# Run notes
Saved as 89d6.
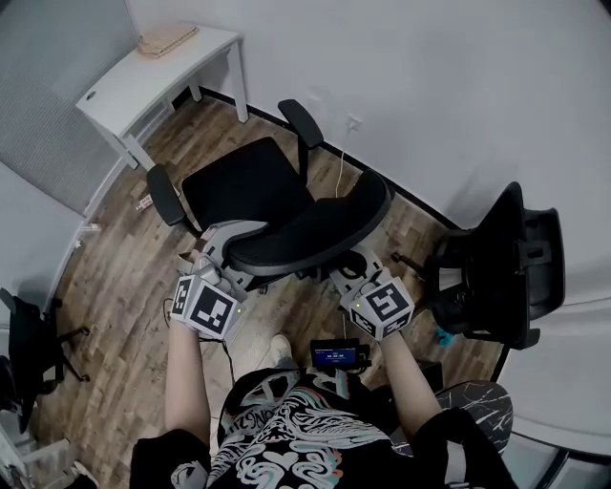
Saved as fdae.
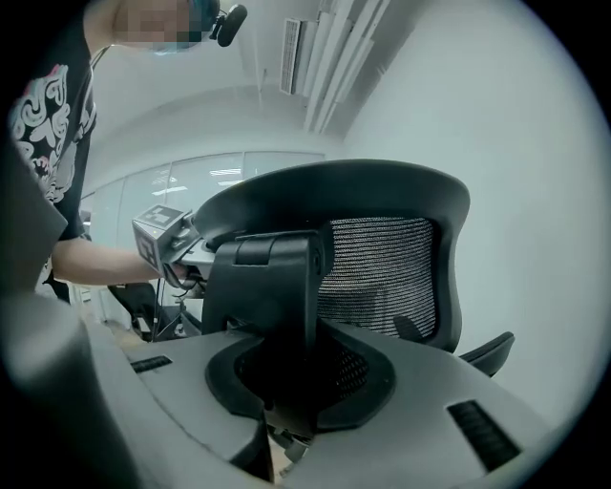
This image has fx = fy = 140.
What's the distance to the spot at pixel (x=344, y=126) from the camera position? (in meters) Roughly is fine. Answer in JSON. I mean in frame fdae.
{"estimate_m": 1.7}
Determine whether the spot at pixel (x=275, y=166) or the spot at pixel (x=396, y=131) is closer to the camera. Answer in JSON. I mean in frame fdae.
{"estimate": "spot at pixel (x=396, y=131)"}
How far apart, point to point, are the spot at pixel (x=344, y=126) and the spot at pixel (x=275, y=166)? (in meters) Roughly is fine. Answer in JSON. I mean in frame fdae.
{"estimate_m": 1.2}
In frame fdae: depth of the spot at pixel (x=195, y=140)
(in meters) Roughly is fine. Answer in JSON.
{"estimate_m": 1.5}
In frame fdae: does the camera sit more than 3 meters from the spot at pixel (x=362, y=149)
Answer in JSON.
{"estimate": false}
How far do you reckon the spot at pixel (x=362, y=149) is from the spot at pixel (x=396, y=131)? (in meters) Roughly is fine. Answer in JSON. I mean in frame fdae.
{"estimate_m": 0.5}
